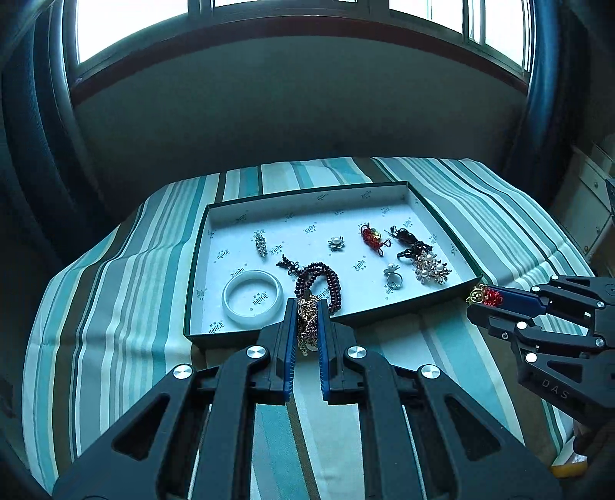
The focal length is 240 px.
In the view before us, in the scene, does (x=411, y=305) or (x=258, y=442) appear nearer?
(x=258, y=442)

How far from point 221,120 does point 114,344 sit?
653 millimetres

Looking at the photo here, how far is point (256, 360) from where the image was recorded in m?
0.073

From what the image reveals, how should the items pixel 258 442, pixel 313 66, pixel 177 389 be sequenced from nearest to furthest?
1. pixel 177 389
2. pixel 258 442
3. pixel 313 66

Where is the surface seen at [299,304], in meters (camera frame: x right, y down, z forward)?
(-0.004, 0.029, 0.124)

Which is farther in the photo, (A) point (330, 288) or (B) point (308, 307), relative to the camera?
(A) point (330, 288)

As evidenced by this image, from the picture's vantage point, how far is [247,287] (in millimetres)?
270

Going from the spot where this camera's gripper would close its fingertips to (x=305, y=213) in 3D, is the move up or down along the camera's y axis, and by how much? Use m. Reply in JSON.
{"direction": "up", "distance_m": 0.090}

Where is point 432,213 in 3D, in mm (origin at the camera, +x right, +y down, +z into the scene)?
(187, -54, 313)

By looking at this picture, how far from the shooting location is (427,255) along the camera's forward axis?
27.1cm

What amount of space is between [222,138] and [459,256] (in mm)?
704

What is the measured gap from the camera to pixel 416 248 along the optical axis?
0.287 m

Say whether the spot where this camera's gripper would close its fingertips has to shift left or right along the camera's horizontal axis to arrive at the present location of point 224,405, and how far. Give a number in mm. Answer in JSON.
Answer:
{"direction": "left", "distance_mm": 22}

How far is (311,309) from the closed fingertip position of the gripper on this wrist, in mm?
9

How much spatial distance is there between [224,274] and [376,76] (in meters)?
0.740

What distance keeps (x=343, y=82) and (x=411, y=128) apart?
323 millimetres

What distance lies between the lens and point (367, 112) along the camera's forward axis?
679 mm

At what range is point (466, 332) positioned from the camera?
21.3 cm

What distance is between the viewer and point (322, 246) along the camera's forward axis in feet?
1.031

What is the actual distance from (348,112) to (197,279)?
69.3 centimetres

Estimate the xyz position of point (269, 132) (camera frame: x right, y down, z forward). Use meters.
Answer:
(-0.119, -0.369, 0.675)

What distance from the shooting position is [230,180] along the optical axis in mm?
487

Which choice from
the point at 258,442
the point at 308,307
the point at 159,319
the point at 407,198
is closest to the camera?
the point at 308,307

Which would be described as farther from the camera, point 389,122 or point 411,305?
point 389,122

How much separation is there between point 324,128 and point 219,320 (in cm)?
68.1

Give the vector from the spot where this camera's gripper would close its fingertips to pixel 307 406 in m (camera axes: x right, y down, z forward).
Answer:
(0.001, 0.105, 0.047)

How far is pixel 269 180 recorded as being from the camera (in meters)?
0.459
